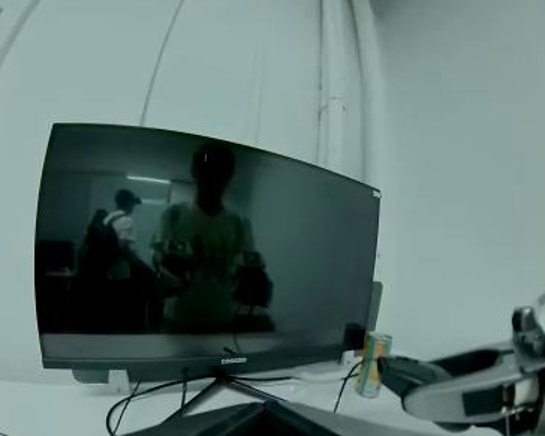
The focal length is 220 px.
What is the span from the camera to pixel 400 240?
0.816m

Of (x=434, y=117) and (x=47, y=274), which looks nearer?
(x=47, y=274)

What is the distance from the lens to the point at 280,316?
361mm

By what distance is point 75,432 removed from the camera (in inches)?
6.28

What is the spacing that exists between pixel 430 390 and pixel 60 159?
1.584 feet

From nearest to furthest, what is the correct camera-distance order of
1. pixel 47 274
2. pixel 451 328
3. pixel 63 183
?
pixel 47 274 → pixel 63 183 → pixel 451 328

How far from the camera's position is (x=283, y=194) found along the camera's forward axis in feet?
1.275

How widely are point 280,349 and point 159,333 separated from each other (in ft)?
0.697

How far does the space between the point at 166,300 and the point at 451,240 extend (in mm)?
839

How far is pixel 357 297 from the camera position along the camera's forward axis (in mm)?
441

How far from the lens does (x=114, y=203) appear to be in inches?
10.85

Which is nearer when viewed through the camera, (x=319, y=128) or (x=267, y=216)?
(x=267, y=216)

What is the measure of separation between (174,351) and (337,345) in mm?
324

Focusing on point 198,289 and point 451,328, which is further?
point 451,328

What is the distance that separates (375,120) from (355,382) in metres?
0.846

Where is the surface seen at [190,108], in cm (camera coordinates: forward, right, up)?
(57.1, -20.3, 29.2)

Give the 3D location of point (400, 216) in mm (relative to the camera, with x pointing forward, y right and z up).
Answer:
(840, 494, 25)

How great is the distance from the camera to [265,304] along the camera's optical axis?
352 mm

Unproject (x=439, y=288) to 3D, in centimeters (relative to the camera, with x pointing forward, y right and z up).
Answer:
(64.8, 56.8, -20.2)

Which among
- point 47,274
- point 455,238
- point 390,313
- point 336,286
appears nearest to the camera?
point 47,274

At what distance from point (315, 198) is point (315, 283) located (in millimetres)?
155

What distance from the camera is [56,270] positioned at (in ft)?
0.739

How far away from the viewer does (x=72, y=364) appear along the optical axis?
20.6 centimetres
